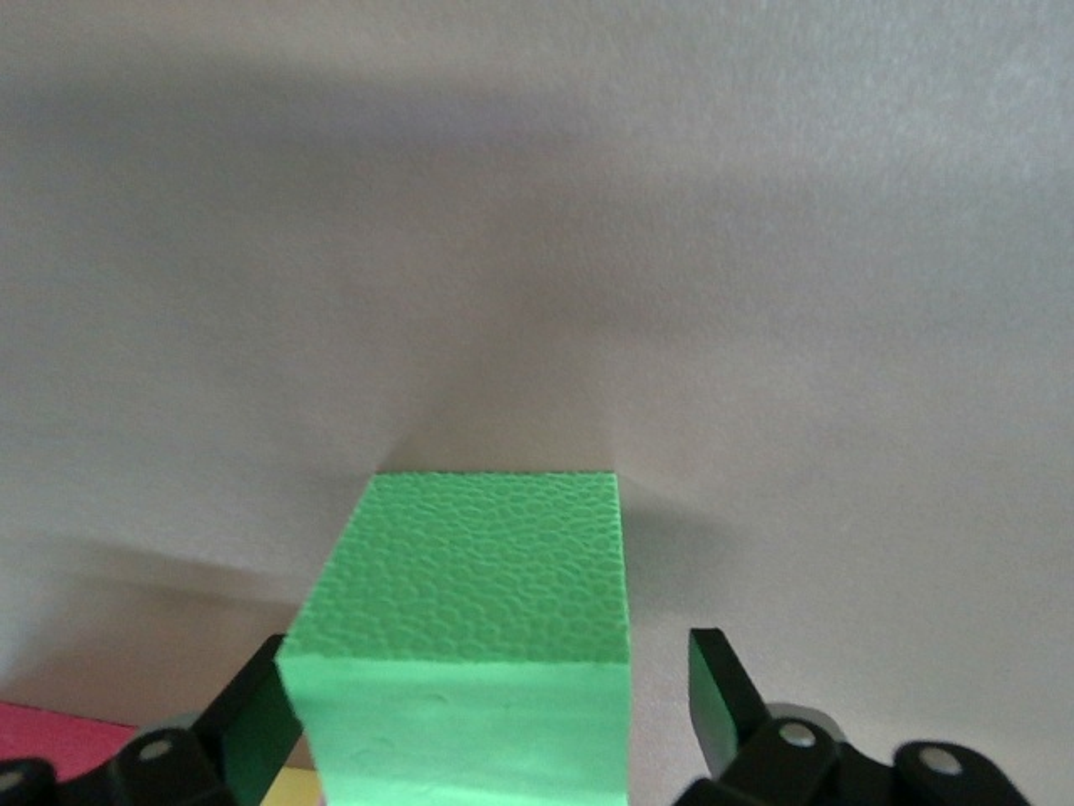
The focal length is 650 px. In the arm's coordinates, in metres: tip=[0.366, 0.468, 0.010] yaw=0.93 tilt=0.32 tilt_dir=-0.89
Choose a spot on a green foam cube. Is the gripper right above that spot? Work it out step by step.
Green foam cube: at (453, 659)
Where the gripper would land: (504, 608)
Error right in the image ~ 0.001 m
Error up in the image ~ 0.043 m (measured in the arm's xy plane; from this camera angle, the point appears below the landing spot)
Image right, in the arm's axes = (cos(yaw), sin(yaw)) = (cos(0.93), sin(0.93)) = (0.598, 0.802)
Image up, in the arm's axes = (-sin(yaw), cos(yaw)) = (-0.802, 0.598)
Move = error right * image right + error up * image up = 0.001 * (0.598, 0.802) + 0.043 * (-0.802, 0.598) = (-0.034, 0.027) m
Target = tip + move = (0.366, 0.468) + (-0.034, 0.027) = (0.332, 0.495) m
Length of the move = sqrt((-0.034)**2 + 0.027**2) = 0.043 m
Lined up (within 0.02 m)? 0.043 >= 0.02, so no
